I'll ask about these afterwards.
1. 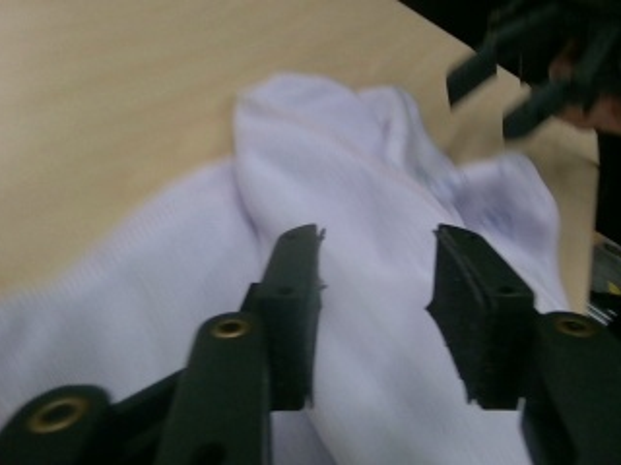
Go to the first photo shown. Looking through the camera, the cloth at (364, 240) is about 21.4 cm away.
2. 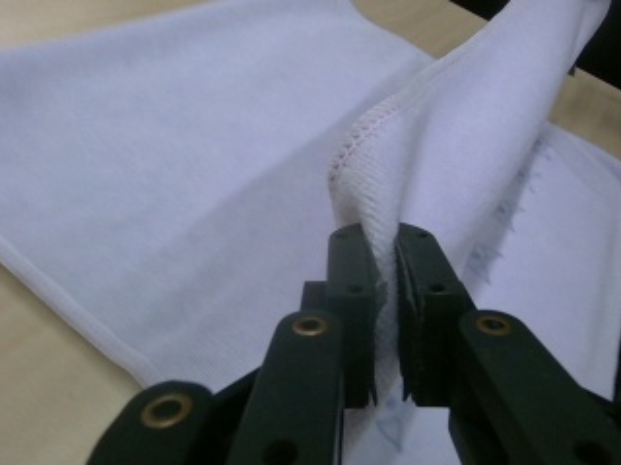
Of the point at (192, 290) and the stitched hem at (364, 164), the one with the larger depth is the point at (192, 290).
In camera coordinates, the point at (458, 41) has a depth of 45.2 cm.
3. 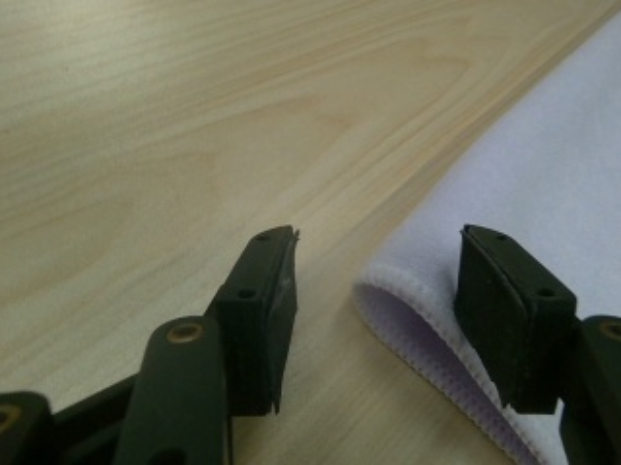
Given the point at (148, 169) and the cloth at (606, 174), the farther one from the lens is the cloth at (606, 174).
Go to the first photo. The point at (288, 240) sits 9.6 cm from the camera.
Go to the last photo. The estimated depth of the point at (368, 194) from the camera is 15.1 cm.
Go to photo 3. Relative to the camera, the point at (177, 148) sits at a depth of 14.2 cm.
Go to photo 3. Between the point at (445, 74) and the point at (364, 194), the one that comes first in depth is the point at (364, 194).
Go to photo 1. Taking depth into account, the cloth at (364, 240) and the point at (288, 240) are 12.2 cm apart.
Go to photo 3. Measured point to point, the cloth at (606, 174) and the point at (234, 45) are 17.1 cm apart.
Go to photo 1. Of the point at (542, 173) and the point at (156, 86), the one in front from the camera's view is the point at (156, 86).
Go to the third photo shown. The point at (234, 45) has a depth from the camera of 17.0 cm.
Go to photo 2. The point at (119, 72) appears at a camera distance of 27.7 cm.
